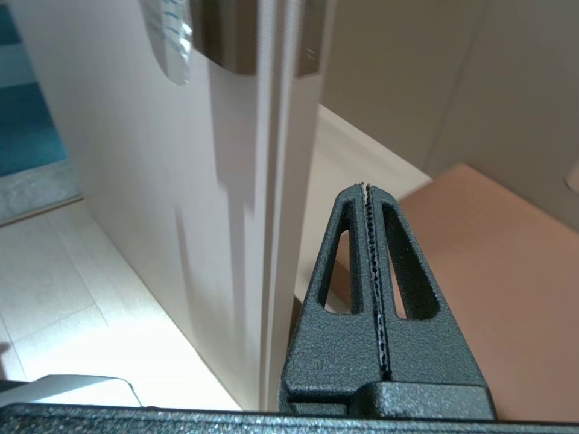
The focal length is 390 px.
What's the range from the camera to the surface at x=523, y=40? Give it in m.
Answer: 0.658 m
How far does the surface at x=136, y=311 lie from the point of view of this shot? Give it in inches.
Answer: 43.2 in
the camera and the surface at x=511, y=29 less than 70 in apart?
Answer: Yep
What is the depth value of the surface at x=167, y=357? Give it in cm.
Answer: 101.3 cm
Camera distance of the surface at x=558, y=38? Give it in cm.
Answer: 61.4 cm
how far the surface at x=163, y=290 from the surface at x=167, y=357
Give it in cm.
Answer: 17.2 cm
